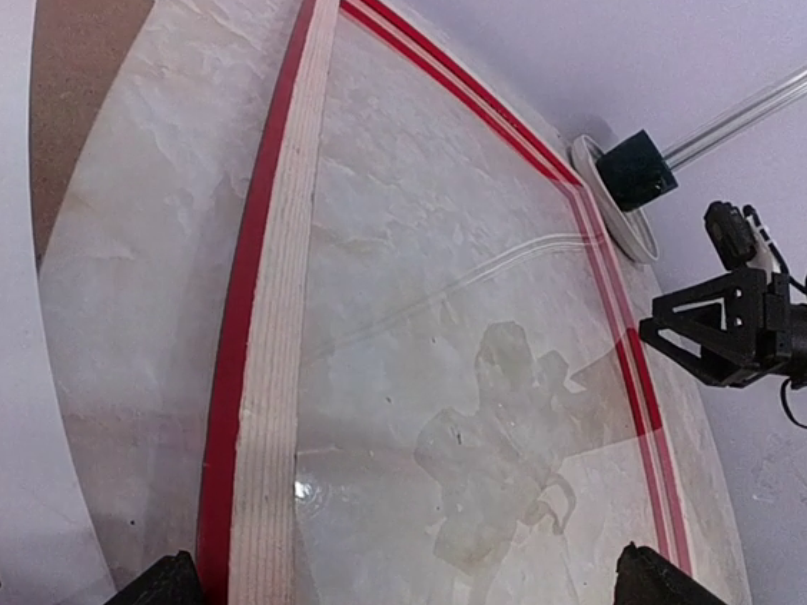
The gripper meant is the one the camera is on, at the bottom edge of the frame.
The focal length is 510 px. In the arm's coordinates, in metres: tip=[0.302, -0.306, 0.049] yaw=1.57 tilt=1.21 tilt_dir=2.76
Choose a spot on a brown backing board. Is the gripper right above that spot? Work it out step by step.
Brown backing board: pixel (87, 32)
Spot straight below the gripper: (293, 596)
Offset right in the picture: about -0.119 m
Offset up in the picture: about 0.156 m
Picture right, in the arm's axes = (cos(yaw), sin(yaw)) = (cos(1.57), sin(1.57)) = (0.001, 1.000)
Picture up, in the arm's axes = (-sin(yaw), cos(yaw)) = (-1.000, 0.001)
Move = offset right * picture right + offset up * picture up = -0.119 * (0.001, 1.000) + 0.156 * (-1.000, 0.001) = (-0.156, -0.119) m
New position = tip + move = (0.302, -0.306) + (-0.156, -0.119) = (0.146, -0.425) m
Distance to move = sqrt((-0.156)^2 + (-0.119)^2) = 0.196 m
Lined up (within 0.02 m)? 0.196 >= 0.02, so no
